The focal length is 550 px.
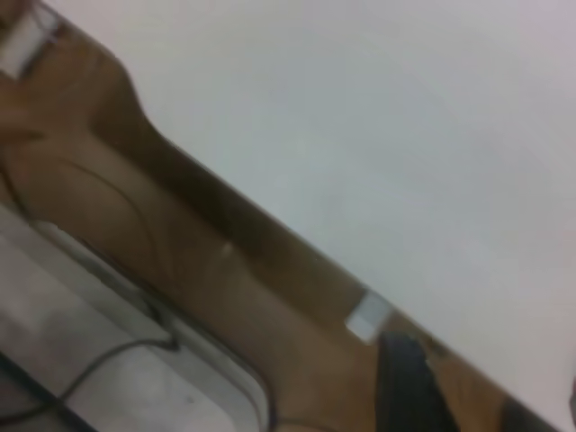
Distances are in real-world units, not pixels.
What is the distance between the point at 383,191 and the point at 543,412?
16.8cm

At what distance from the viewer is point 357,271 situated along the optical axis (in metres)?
0.353

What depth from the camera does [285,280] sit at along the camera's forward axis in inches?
13.95

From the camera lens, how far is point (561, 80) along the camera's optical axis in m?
0.365

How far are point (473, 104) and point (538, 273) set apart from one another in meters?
0.116

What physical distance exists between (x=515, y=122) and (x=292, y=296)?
185mm

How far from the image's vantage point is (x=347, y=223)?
35.6 centimetres

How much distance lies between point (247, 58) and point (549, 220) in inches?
8.82

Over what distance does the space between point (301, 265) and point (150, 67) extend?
16.7cm

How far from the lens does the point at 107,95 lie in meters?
0.371

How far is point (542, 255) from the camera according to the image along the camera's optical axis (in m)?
0.351

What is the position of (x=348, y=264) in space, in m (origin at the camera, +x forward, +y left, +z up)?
(0.353, -0.043, -0.028)

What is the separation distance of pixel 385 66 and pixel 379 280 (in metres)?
0.143

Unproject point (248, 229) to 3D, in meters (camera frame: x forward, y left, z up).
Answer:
(0.359, 0.022, -0.006)

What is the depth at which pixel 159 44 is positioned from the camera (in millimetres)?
372

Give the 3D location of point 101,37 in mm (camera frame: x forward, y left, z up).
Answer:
(373, 123, 124)

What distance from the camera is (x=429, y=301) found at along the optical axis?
0.350m

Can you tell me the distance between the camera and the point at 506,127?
1.188ft
